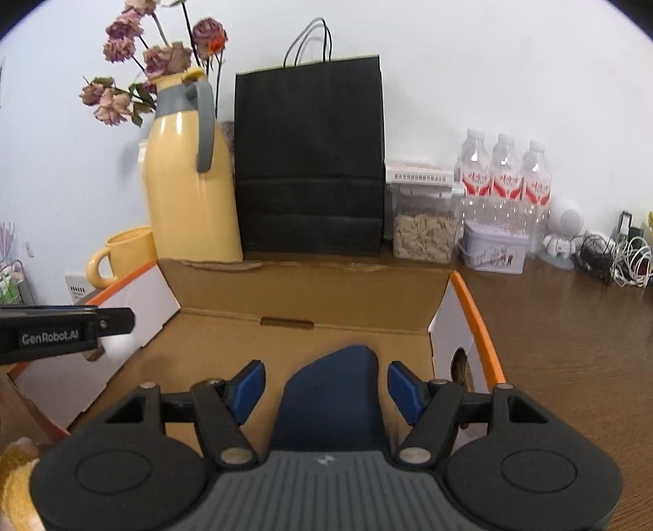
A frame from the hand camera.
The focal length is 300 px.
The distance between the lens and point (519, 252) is 16.3 in.
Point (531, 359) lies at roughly 9.8 in from the camera.
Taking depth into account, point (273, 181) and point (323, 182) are 3.4 in apart.
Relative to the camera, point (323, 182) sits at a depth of 17.9 in.
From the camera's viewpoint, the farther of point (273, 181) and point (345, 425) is point (273, 181).
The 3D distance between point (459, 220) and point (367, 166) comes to 6.6 in.
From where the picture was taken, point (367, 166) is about 16.8 in away.
